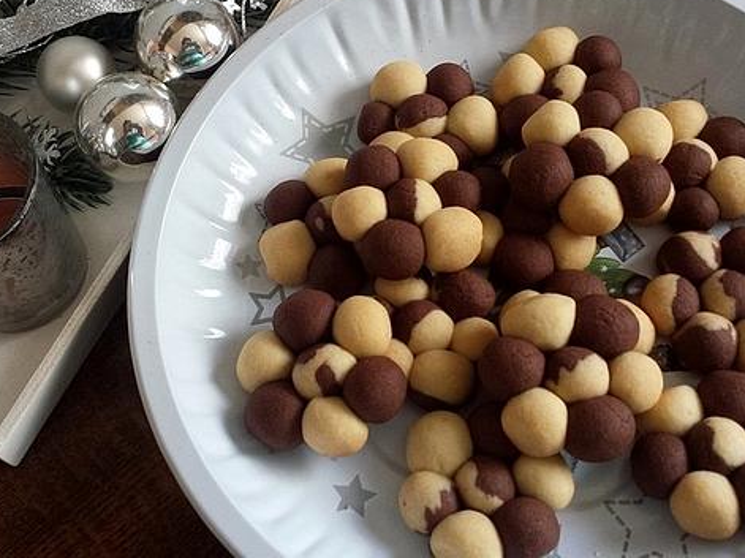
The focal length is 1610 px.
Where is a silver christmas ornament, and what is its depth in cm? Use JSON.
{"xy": [185, 35], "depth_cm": 58.7}
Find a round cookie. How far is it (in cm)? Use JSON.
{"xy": [535, 422], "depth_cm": 50.0}
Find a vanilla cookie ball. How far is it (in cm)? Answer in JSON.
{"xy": [706, 506], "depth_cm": 49.8}
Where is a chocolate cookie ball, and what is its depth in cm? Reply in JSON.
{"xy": [733, 395], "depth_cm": 51.5}
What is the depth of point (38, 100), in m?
0.619
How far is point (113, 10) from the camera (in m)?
0.602
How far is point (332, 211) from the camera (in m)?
0.546
